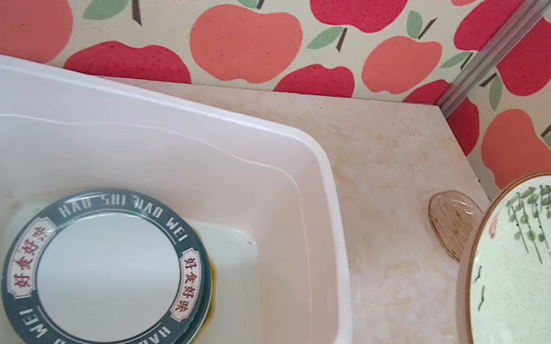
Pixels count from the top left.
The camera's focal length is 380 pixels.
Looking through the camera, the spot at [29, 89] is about 13.4 in away.
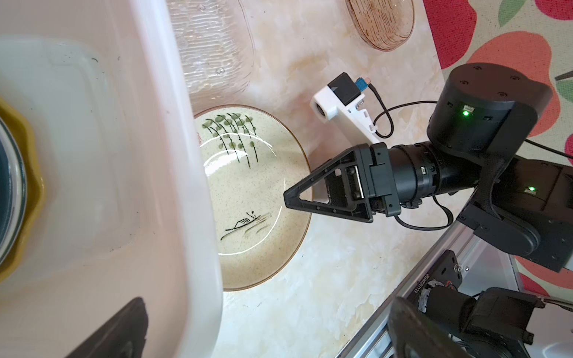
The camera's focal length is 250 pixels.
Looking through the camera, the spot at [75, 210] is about 8.2 in away.
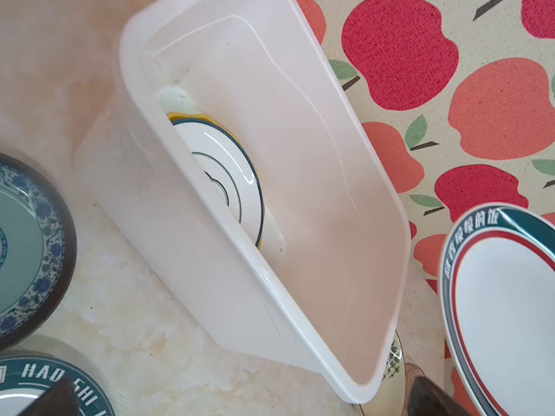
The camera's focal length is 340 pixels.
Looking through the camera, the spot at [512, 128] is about 22.8 in away.
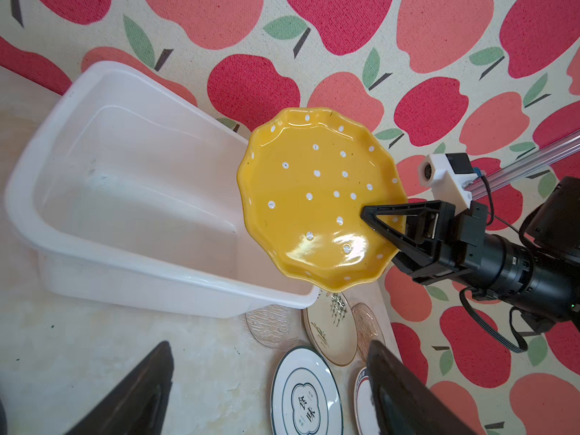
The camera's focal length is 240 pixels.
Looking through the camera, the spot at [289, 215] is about 10.4 in away.
